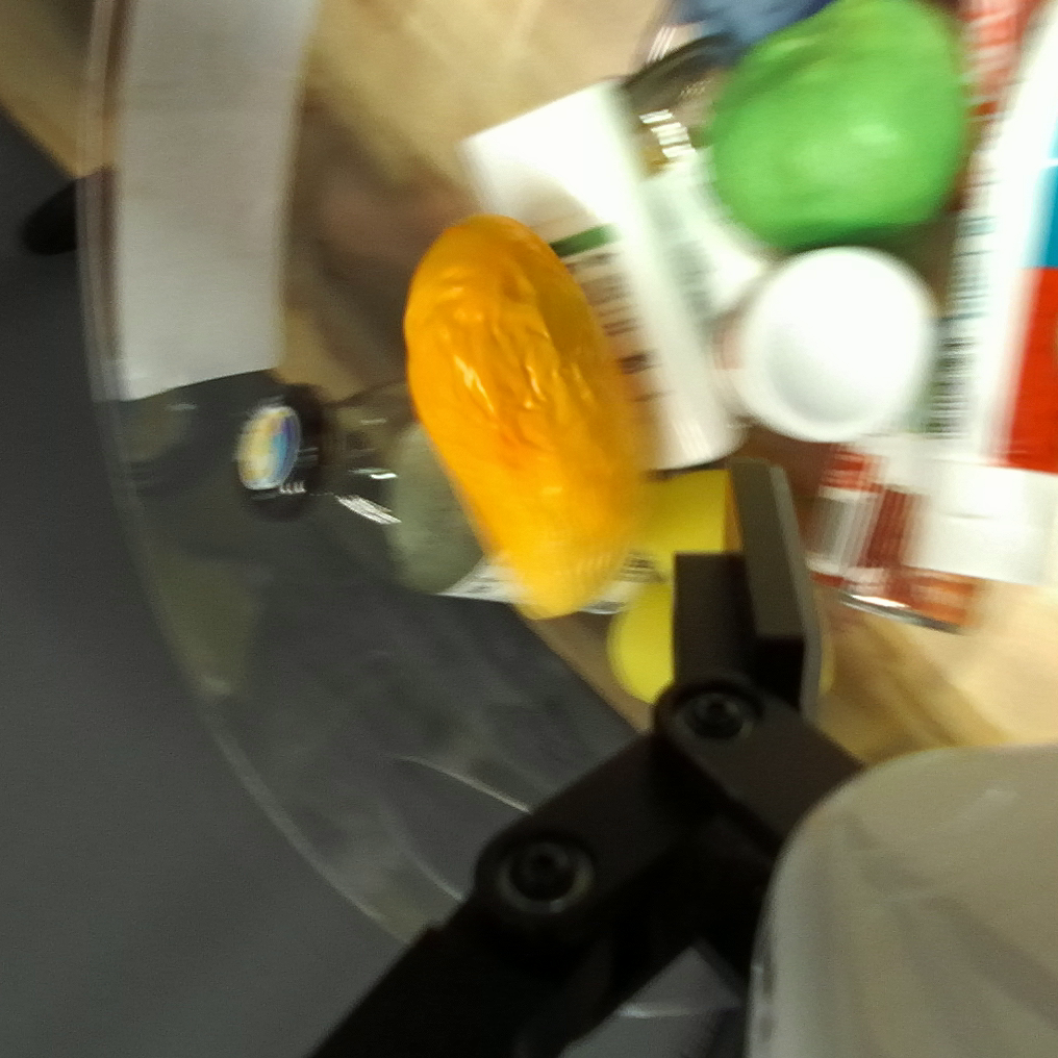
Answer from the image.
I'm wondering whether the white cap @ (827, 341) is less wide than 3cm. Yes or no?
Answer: no
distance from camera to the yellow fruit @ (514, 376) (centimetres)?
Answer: 30.2cm
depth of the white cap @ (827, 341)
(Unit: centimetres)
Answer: 27.7cm
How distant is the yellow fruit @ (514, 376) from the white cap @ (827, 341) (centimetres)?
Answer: 8.5cm
